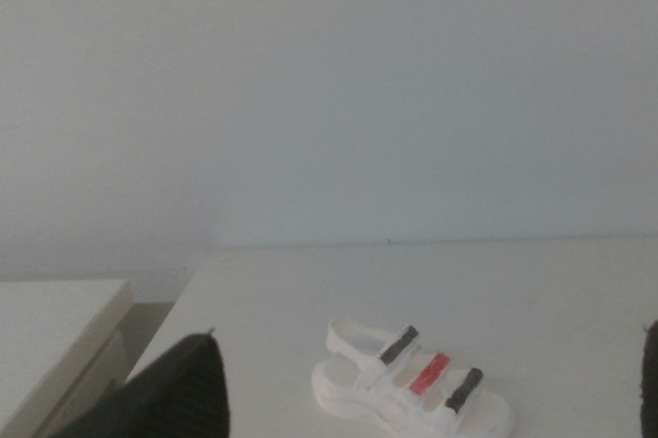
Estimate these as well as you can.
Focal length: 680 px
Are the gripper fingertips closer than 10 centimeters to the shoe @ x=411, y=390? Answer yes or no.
no
